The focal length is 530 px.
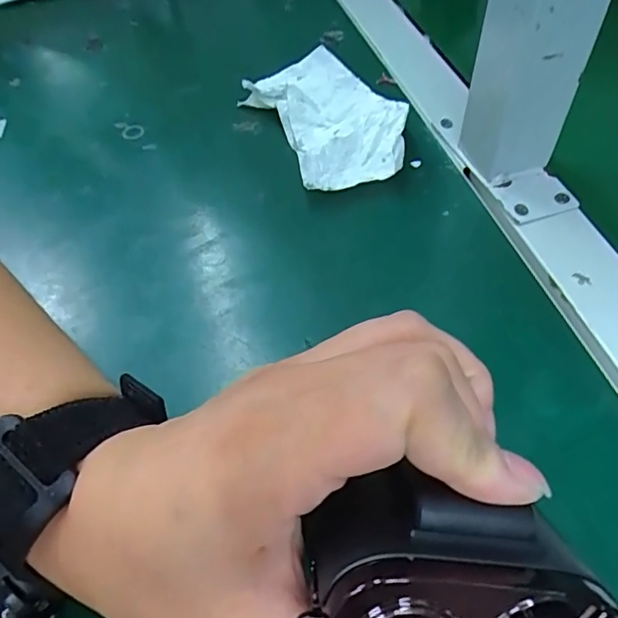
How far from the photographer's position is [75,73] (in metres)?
0.492

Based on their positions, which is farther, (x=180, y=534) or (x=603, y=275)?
(x=603, y=275)

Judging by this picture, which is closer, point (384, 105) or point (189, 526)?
point (189, 526)

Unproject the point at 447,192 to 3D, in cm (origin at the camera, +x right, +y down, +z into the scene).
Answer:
(7.9, -6.6, 29.8)

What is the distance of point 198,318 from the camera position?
254 millimetres

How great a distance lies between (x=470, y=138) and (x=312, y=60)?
0.126m

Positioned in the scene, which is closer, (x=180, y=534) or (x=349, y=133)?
(x=180, y=534)

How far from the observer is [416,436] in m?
0.110

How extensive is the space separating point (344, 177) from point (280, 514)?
0.217 meters

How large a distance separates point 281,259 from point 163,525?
17.6 cm

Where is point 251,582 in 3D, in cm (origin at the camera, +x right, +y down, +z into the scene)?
(-1.4, 6.4, 12.3)

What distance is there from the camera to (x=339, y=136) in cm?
30.1

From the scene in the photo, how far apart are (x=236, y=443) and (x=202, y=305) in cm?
14.6

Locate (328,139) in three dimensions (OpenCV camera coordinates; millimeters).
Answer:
(11, -96, 299)

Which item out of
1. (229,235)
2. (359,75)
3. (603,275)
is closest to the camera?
(603,275)

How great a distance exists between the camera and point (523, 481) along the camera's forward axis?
0.119m

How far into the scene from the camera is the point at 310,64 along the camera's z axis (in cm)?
35.4

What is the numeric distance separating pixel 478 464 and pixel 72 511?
4.24 inches

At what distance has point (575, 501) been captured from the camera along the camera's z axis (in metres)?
0.189

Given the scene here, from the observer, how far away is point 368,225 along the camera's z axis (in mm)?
293

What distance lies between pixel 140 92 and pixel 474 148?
29.3 cm

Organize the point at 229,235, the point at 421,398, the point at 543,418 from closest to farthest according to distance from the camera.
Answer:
the point at 421,398
the point at 543,418
the point at 229,235

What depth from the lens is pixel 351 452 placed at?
0.111 meters
